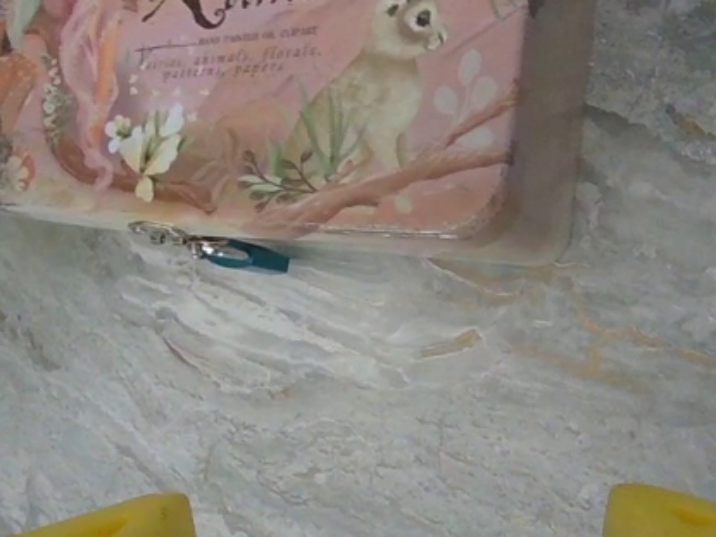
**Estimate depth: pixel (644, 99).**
228 mm

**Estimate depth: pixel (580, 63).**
222 mm

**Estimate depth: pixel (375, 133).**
181 mm

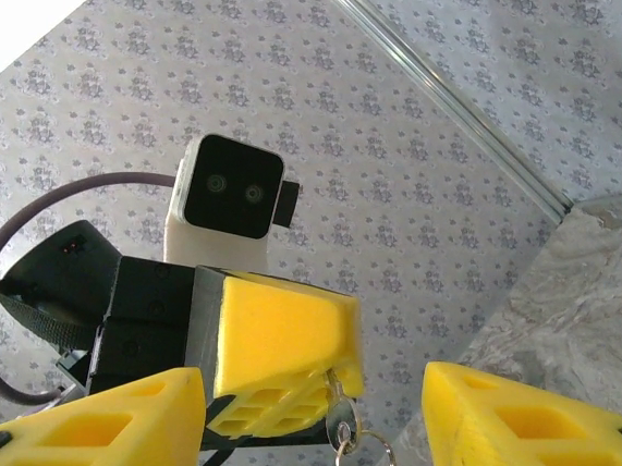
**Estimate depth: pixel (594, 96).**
615 mm

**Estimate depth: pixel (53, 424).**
68 mm

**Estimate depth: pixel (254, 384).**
104 mm

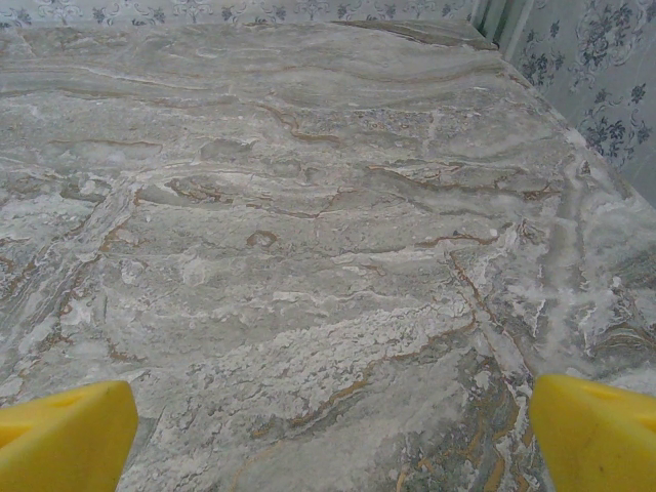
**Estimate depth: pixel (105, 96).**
277 mm

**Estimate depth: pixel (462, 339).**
172 mm

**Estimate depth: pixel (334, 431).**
146 mm

